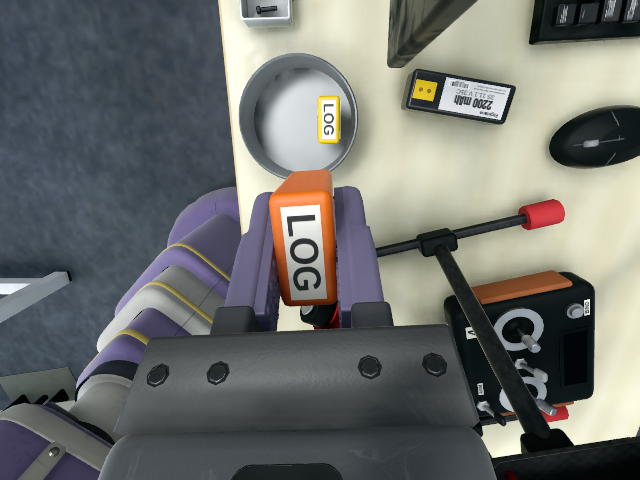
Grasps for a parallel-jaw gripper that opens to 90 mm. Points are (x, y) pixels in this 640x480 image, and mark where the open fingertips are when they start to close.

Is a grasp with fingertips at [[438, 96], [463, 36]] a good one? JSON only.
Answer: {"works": false, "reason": "finger_hits_object"}

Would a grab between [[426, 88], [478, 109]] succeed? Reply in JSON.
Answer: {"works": false, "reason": "too_narrow"}

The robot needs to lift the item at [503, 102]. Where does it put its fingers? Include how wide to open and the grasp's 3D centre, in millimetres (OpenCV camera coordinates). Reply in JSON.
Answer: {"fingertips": [[444, 129], [461, 67]], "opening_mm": 59, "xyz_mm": [136, -144, 321]}

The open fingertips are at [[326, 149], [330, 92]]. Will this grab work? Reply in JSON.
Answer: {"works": true}

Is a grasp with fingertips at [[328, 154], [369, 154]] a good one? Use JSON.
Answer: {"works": false, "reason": "slips"}

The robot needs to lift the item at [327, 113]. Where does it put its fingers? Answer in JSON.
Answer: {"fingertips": [[307, 121], [349, 121]]}

